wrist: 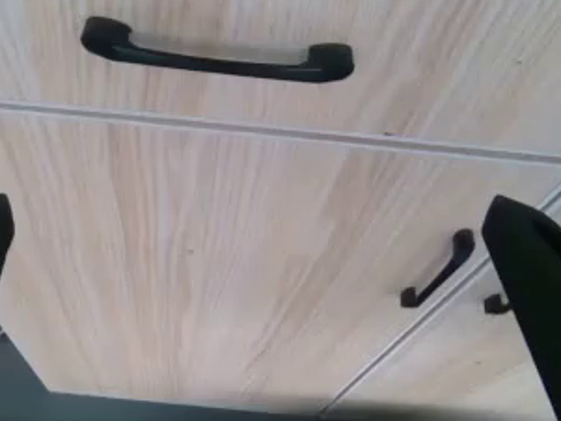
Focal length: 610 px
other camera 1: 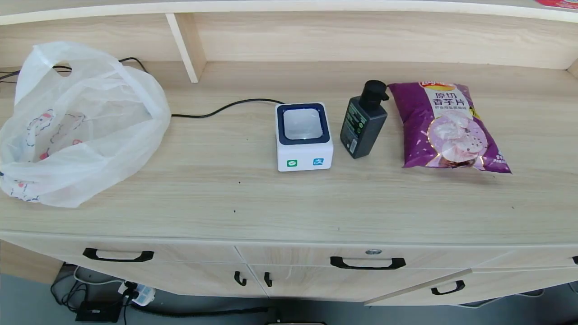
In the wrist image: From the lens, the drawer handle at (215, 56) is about 29.7 cm away.
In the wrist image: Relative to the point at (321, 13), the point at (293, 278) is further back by 24.3 cm.
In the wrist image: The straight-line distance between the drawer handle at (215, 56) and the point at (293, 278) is 25.7 cm.
